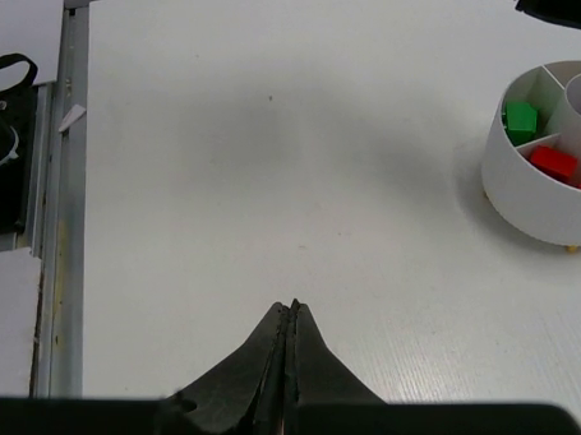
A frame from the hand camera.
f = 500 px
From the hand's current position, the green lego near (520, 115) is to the right.
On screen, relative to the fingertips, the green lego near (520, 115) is higher.
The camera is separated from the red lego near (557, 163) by 383 mm.
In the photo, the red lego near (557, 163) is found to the right of the gripper.
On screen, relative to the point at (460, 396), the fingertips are higher.
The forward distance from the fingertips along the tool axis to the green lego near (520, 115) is 271 mm.
